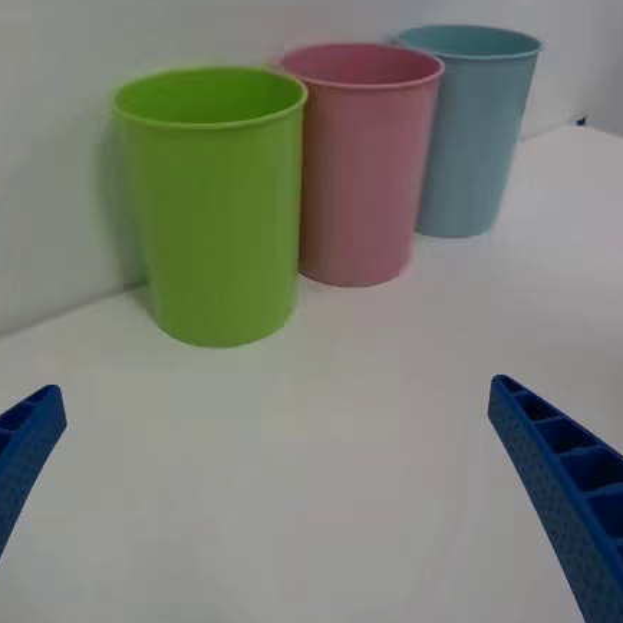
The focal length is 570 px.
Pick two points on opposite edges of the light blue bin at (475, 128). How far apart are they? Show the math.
Actual size ≈ 25.4 cm
Edge pixels: (463, 25), (490, 226)
Size in the image = √((490 - 463)² + (226 - 25)²) = 203 px
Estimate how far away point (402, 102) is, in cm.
51.2
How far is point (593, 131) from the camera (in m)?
1.00
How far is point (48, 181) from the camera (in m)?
0.51
